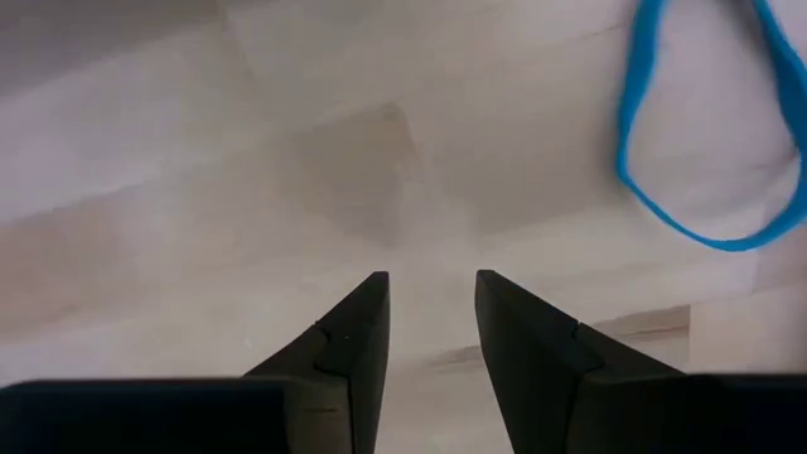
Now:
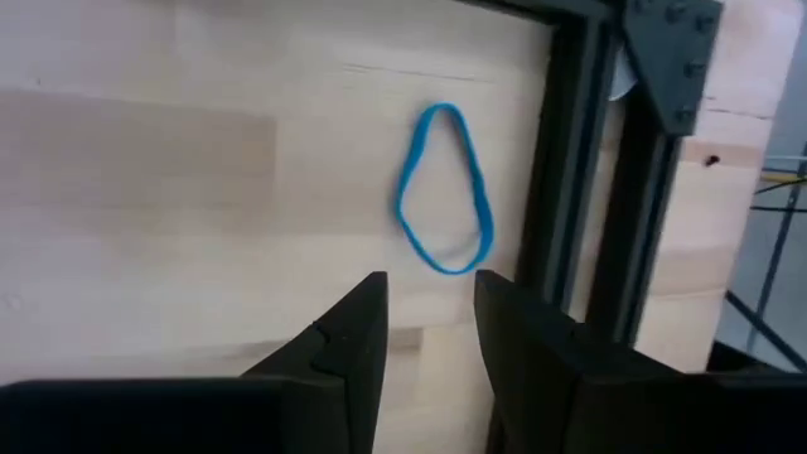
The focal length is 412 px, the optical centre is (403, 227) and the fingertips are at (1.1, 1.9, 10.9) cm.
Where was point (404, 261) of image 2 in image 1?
[645, 232]
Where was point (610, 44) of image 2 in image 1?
out of view
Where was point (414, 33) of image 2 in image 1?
out of view
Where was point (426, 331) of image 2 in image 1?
[695, 308]
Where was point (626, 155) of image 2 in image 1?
out of view
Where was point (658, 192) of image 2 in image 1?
out of view
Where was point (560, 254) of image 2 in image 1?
out of view
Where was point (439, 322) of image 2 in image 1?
[716, 296]
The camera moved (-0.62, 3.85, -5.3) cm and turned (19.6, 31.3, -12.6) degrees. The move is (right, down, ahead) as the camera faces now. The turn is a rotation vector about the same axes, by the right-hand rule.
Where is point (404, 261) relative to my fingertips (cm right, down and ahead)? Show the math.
Same point in image 1: (645, 232)
Lens distortion: small
Without the rotation = (645, 232) rotated by (-19.6, -31.3, 12.6) degrees = (383, 397)
Disparity in y = 397 − 261 = 136 px
Pixels from centre = 397 − 227 = 170 px
Depth = (focal length × move down − pixels from centre × move ahead) / disparity = (412 × 3.85 − 170 × (-5.3)) / 136 = (1586.2 − (-901)) / 136 = 2487.2 / 136 = 18.3 cm
Right of the camera = (x − centre x) × depth / focal length = (404 − 403) × 18.3 / 412 = 0.0 cm
Down from the camera = (y − centre y) × depth / focal length = (261 − 227) × 18.3 / 412 = 1.5 cm
Offset = (right, down, depth) − fingertips = (0.0, 1.5, 18.3) − (1.1, 1.9, 10.9) = (-1.1, -0.4, 7.4) cm
If I closed now, would that point be between the fingertips? no
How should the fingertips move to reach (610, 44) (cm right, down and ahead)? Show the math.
Same point in image 1: out of view, so can't triangulate
Depth ≈ 17.6 cm
Right of the camera ≈ 9.0 cm
Down from the camera ≈ -7.9 cm
Offset = (right, down, depth) − fingertips = (9.0, -7.9, 17.6) − (1.1, 1.9, 10.9) = (7.9, -9.8, 6.7) cm
If I closed now, would that point be between the fingertips? no
